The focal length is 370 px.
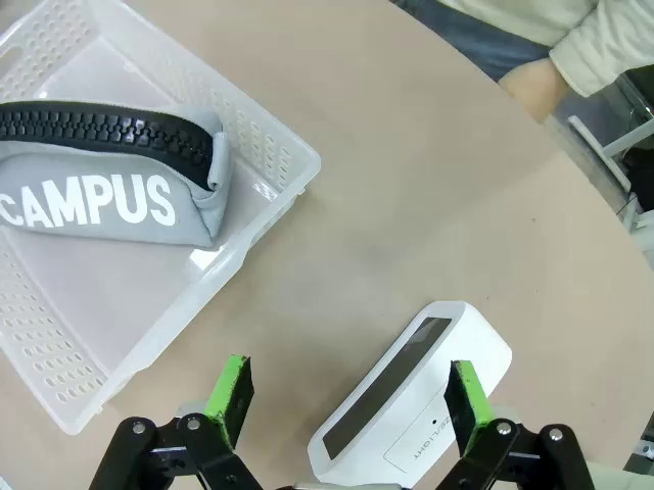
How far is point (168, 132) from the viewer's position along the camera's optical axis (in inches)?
6.50

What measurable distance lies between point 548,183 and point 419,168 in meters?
0.115

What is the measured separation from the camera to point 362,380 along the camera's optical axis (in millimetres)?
242

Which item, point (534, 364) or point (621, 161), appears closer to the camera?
point (534, 364)

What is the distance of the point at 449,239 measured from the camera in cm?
26.1

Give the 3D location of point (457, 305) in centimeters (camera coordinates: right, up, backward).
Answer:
(7.9, -2.8, -20.5)

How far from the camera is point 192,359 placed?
0.251 meters

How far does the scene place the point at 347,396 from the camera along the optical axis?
24.1 cm

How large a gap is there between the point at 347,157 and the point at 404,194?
0.164 ft

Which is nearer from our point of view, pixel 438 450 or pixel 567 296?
pixel 438 450

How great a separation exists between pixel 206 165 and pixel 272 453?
0.197 meters

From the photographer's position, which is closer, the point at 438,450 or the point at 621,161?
the point at 438,450

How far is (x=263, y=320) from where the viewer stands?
0.254m

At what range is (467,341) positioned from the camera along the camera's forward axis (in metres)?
0.187

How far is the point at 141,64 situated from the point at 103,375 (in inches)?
9.53

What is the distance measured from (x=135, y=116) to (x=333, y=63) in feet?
0.619

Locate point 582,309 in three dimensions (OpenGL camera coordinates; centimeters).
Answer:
(21.5, -4.3, -25.1)

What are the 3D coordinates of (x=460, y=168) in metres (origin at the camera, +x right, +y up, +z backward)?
(0.108, 0.068, -0.270)

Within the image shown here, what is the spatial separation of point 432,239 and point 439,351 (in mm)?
100

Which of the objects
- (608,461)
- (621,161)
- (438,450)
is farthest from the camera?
(621,161)

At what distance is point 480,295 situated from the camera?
25.4 cm

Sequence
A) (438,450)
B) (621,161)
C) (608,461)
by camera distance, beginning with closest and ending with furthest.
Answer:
(438,450), (608,461), (621,161)

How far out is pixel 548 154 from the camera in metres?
0.272
